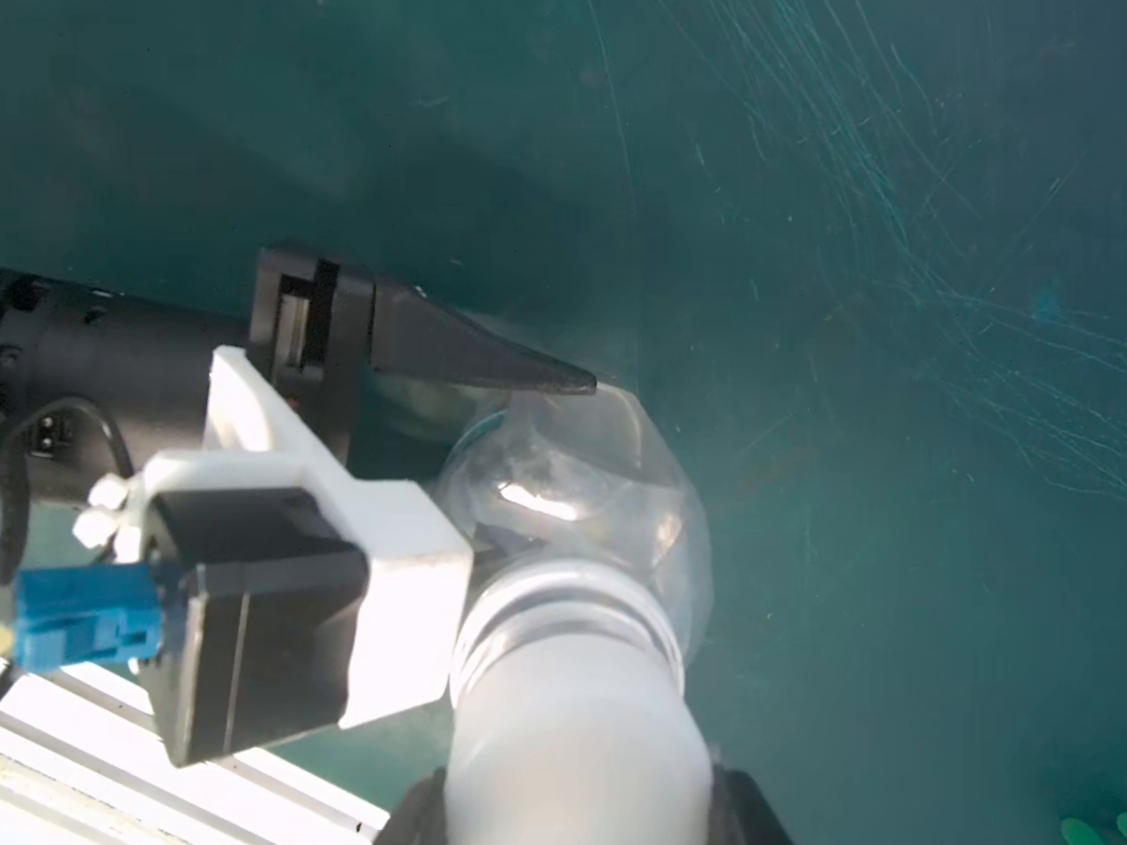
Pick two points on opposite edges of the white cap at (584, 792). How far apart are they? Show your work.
True size: about 3.7 cm
Edge pixels: (447, 777), (708, 806)
Size in pixels = sqrt((708 - 447)^2 + (806 - 777)^2) = 263 px
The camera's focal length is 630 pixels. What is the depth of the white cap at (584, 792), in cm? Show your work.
Depth = focal length * true size / size in pixels = 630 * 3.7 / 263 = 8.9 cm
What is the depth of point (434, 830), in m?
0.084
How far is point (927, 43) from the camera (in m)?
0.234
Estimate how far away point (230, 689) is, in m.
0.089
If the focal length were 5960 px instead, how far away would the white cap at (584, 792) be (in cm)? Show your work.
Depth = focal length * true size / size in pixels = 5960 * 3.7 / 263 = 83.8 cm
